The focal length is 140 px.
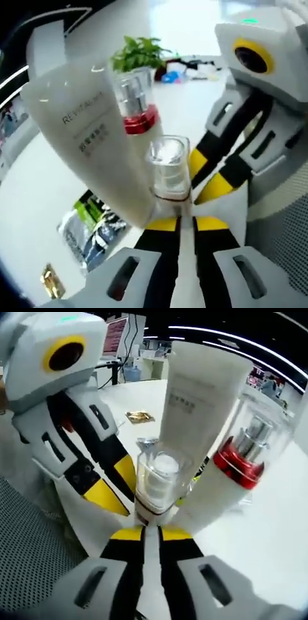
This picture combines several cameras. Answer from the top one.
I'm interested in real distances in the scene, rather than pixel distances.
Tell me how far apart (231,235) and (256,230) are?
11.7 cm

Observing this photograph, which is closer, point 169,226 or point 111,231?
point 169,226

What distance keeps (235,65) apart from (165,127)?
0.272 m

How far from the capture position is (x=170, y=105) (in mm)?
458

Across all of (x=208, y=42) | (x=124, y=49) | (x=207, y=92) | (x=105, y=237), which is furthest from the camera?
(x=208, y=42)

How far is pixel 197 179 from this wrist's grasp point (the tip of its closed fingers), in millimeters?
34

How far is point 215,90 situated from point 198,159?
571 mm

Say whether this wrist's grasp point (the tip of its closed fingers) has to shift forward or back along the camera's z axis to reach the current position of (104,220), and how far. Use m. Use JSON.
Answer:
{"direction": "forward", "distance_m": 0.058}

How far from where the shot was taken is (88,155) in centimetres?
7.0

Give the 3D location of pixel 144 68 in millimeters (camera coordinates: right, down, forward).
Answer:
(-89, -532, 735)

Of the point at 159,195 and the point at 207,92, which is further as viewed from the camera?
the point at 207,92

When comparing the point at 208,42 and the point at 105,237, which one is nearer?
the point at 105,237

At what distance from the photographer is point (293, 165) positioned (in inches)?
3.95

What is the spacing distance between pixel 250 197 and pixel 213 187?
115mm

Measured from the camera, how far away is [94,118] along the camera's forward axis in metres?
0.071

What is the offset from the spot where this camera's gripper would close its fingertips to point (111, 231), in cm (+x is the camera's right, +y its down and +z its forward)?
(-8.8, 5.3, 4.3)

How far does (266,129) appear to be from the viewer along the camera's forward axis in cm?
7.5

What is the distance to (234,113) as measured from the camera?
0.324 ft

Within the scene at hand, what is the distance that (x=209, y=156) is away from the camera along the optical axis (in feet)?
0.376

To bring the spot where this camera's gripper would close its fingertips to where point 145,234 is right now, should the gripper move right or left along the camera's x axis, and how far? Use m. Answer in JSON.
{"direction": "left", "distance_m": 0.031}

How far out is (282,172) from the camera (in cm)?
11.9

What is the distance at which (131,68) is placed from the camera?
2.278ft

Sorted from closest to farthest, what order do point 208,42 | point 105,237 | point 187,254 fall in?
point 187,254, point 105,237, point 208,42

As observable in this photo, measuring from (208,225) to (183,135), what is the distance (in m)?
0.240

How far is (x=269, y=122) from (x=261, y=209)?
134 mm

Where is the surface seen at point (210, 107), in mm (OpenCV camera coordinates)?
(176, -153, 396)

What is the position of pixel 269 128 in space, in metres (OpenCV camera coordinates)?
(0.083, -0.021, 0.073)
